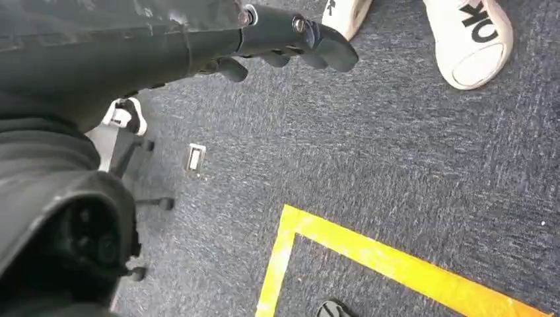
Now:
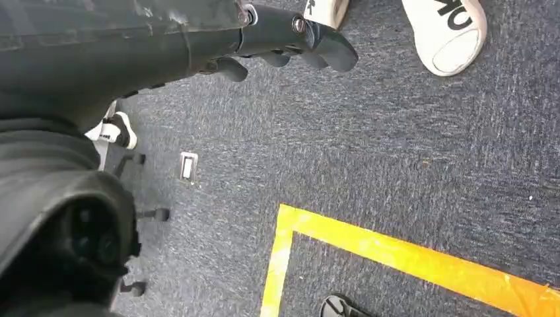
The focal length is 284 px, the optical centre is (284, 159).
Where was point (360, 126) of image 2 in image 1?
[371, 133]
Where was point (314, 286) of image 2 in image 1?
[311, 289]
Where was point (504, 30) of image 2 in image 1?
[530, 47]
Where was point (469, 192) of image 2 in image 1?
[479, 211]
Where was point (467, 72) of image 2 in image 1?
[487, 87]
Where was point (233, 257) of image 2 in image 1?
[233, 252]
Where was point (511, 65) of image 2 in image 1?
[535, 83]
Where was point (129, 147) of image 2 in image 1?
[139, 134]
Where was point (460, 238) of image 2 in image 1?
[465, 256]
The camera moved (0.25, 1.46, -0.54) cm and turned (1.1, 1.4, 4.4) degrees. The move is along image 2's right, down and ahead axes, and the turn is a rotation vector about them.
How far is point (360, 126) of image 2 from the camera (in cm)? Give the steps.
Same point in image 1: (371, 133)
Lens distortion: small
Without the rotation = (371, 133) rotated by (-1.1, -1.4, -4.4) degrees = (361, 132)
Parallax in y = 132 - 126 = 6 px, too small to triangulate
Estimated depth ~ 60.9 cm
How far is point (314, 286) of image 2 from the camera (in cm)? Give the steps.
Same point in image 1: (311, 289)
Lens distortion: small
Without the rotation = (311, 289) rotated by (-1.1, -1.4, -4.4) degrees = (314, 293)
Parallax in y = 293 - 286 = 7 px, too small to triangulate
Estimated depth ~ 64.6 cm
